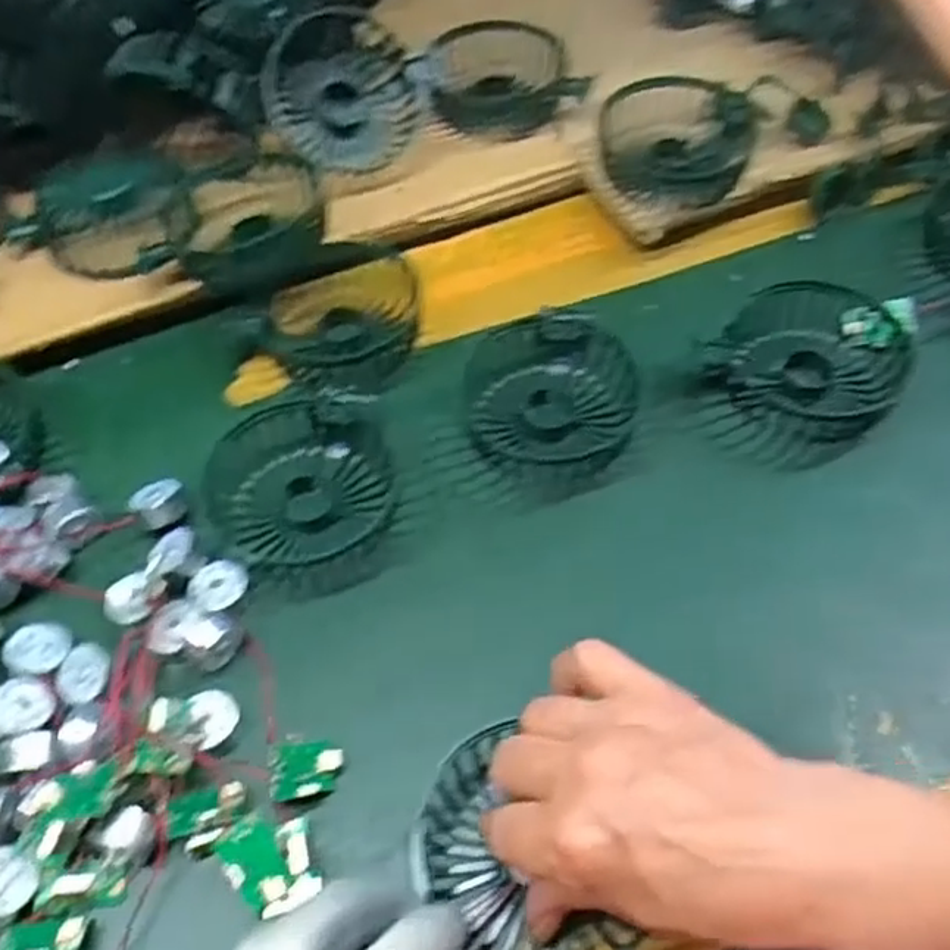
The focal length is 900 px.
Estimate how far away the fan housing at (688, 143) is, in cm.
52.8
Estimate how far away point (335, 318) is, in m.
0.48
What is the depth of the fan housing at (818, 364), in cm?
45.4
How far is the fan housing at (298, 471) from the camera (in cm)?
42.9
